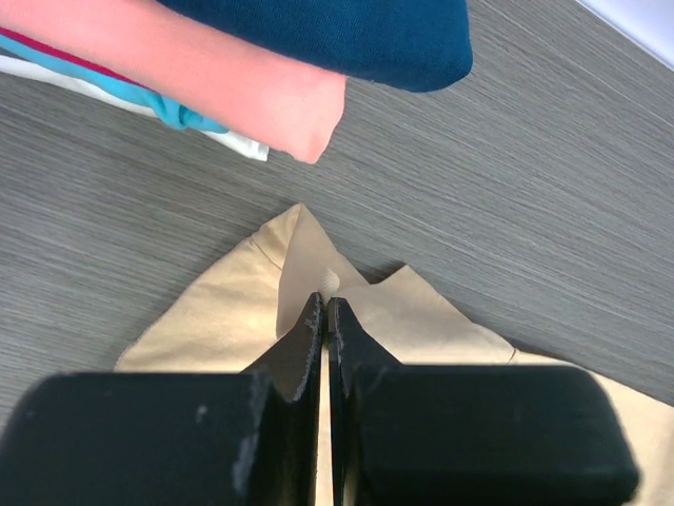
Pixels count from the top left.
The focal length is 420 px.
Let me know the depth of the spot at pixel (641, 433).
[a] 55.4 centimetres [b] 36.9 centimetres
b
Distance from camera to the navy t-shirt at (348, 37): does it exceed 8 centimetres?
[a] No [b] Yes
b
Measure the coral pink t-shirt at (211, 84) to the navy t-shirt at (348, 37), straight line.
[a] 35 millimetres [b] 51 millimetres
b
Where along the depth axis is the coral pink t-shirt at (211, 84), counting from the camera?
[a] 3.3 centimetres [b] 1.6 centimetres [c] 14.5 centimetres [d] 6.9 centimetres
c
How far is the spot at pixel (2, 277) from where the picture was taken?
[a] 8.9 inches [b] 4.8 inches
a
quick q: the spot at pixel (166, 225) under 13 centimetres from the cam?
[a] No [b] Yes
a
